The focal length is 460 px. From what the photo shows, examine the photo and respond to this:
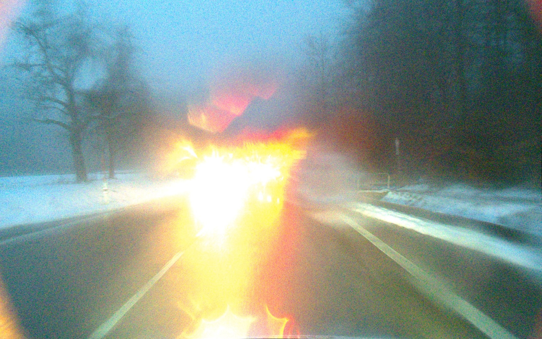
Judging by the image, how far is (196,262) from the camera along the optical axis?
24.8 feet

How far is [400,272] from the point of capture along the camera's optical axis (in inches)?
257

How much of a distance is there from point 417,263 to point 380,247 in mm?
1481

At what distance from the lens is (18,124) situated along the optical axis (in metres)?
27.5

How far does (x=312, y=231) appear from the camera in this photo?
11.1 meters

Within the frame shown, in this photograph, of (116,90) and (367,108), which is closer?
(116,90)

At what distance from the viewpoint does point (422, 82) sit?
26.5 meters

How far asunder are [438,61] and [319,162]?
49489mm

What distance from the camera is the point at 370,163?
115 ft

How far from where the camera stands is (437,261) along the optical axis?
7684 mm

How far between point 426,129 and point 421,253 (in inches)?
628

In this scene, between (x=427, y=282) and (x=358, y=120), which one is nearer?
(x=427, y=282)

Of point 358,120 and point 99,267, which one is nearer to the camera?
point 99,267

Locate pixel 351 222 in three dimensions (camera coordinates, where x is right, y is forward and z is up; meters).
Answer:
(2.20, 13.12, -1.53)

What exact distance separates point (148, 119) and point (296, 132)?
40.6m

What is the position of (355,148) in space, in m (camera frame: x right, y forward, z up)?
(6.20, 35.27, 1.35)

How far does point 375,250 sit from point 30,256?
20.9 feet

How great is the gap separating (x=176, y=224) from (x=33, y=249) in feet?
14.8

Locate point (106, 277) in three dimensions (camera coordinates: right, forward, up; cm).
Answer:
(-239, 643, -149)

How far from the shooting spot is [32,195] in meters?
19.7

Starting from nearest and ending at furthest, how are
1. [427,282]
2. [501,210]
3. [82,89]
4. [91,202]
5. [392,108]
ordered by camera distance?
[427,282] → [501,210] → [91,202] → [392,108] → [82,89]

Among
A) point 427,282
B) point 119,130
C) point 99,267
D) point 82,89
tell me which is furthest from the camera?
point 119,130

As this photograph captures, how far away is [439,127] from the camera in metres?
22.5
